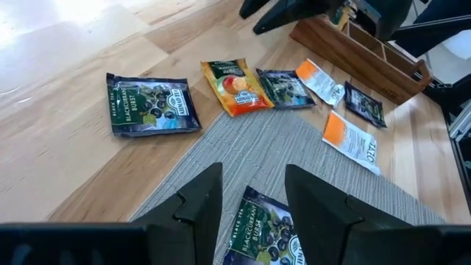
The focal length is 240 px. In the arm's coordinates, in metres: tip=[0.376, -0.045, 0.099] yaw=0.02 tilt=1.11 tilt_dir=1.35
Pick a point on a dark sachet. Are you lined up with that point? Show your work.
Dark sachet: at (152, 110)
Spot straight below the gripper: (195, 234)
Error right in the picture ≈ -0.054 m
Error up in the picture ≈ 0.095 m
Picture right, in the arm's axes = (cos(yaw), sin(yaw)) = (cos(0.02), sin(0.02)) = (1.000, 0.020)
Picture up, in the arm's axes = (-sin(yaw), cos(yaw)) = (-0.020, 1.000)
Move = error right × picture right + error up × picture up = -0.054 × (1.000, 0.020) + 0.095 × (-0.020, 1.000) = (-0.056, 0.094) m
Goal = tip + move = (0.376, -0.045) + (-0.056, 0.094) = (0.320, 0.049) m
Length of the move = √((-0.056)² + 0.094²) = 0.109 m
Lined up (within 0.02 m)? 0.109 ≥ 0.02, so no
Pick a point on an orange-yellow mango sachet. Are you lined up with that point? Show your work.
Orange-yellow mango sachet: at (236, 87)
Spot straight below the gripper: (195, 234)
Error right in the picture ≈ 0.024 m
Error up in the picture ≈ 0.162 m
Picture right, in the arm's axes = (cos(yaw), sin(yaw)) = (cos(0.02), sin(0.02)) = (1.000, 0.020)
Picture up, in the arm's axes = (-sin(yaw), cos(yaw)) = (-0.020, 1.000)
Move = error right × picture right + error up × picture up = 0.024 × (1.000, 0.020) + 0.162 × (-0.020, 1.000) = (0.021, 0.162) m
Goal = tip + move = (0.376, -0.045) + (0.021, 0.162) = (0.397, 0.117) m
Length of the move = √(0.021² + 0.162²) = 0.163 m
Lined up (within 0.02 m)? 0.163 ≥ 0.02, so no
